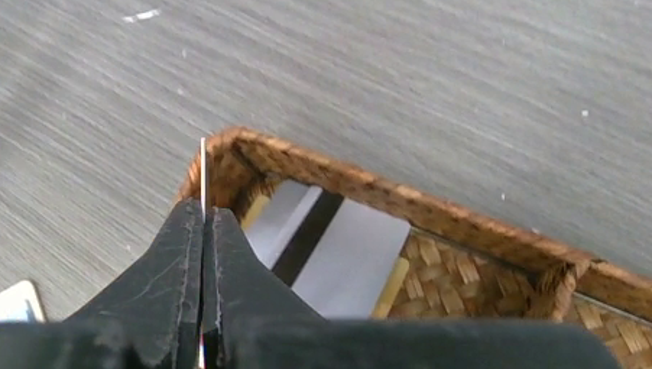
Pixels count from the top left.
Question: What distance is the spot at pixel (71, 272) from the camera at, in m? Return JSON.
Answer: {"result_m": 0.345}

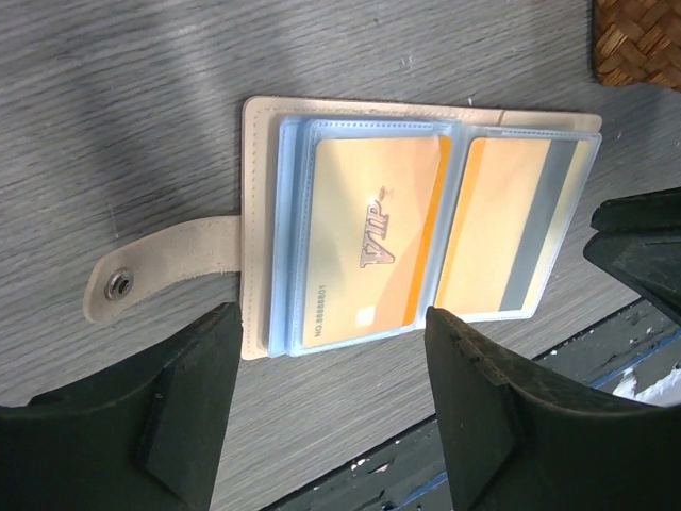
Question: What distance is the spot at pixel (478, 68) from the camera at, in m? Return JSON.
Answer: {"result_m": 0.172}

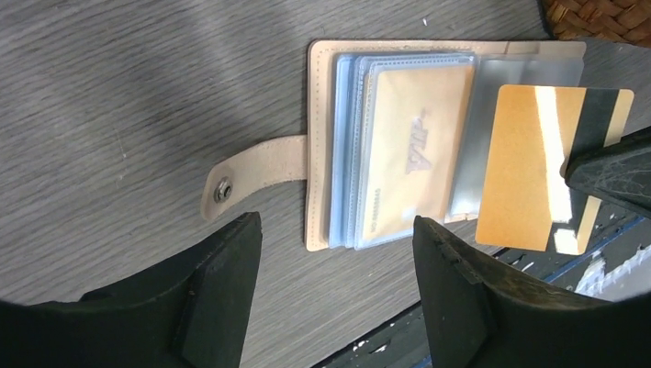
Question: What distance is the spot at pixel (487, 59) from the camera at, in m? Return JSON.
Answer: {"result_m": 0.188}

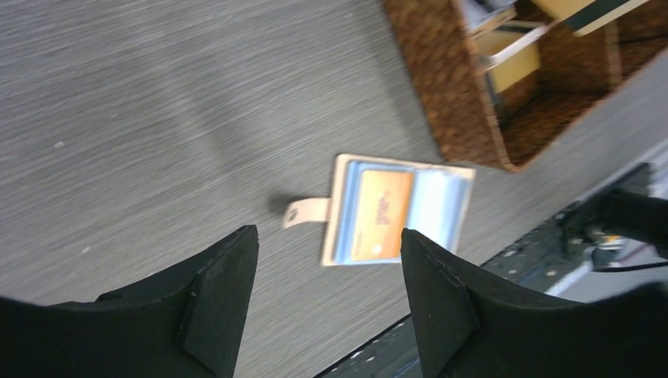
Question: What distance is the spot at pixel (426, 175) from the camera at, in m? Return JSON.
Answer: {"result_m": 0.323}

